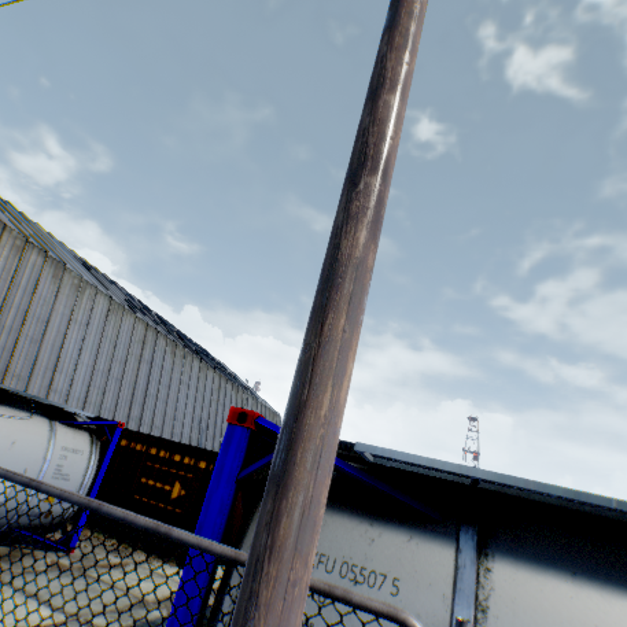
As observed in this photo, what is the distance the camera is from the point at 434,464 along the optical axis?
3148 mm

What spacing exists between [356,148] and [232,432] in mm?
2377

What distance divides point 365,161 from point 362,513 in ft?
8.22

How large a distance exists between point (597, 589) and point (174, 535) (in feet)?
8.19

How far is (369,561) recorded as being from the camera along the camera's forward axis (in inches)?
118

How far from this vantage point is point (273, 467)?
59.8 inches

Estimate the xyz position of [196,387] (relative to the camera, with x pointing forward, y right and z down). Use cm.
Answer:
(4012, -1078, 677)

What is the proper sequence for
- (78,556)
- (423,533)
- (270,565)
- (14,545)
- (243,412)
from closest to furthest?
(270,565) → (423,533) → (243,412) → (14,545) → (78,556)

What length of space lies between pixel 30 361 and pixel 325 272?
26.7 m

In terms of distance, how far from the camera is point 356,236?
1.81 meters

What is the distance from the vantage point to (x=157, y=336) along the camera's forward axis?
34754 millimetres

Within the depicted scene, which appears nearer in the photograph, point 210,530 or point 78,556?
point 210,530

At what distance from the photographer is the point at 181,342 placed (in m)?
42.5

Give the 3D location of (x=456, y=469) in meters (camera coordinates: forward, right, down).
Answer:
(3.10, 0.97, 1.07)

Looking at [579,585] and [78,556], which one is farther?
[78,556]

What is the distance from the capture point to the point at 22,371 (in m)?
22.8

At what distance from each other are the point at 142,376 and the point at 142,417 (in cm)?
299

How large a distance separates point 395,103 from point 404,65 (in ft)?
0.89

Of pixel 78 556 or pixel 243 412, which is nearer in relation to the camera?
pixel 243 412

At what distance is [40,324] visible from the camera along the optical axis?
2413cm

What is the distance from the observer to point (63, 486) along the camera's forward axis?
973 centimetres

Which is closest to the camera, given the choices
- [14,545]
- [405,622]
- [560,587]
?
[405,622]

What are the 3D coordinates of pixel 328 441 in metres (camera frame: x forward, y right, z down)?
(1.53, 0.05, 0.44)
